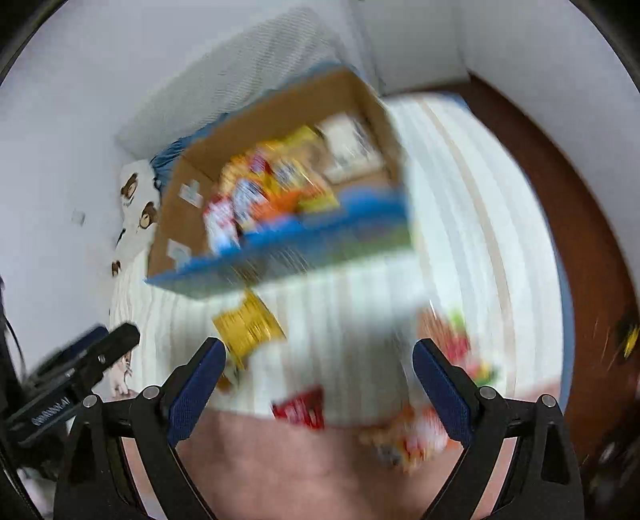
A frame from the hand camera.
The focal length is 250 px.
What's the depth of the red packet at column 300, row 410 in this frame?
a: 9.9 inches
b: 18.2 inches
a
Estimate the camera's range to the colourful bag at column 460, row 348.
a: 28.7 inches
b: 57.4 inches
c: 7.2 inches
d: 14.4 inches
c
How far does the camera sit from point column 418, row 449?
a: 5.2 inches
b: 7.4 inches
b
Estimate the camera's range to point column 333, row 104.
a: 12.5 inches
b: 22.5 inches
a
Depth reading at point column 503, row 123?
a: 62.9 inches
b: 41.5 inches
b
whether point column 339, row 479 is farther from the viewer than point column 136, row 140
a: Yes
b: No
b
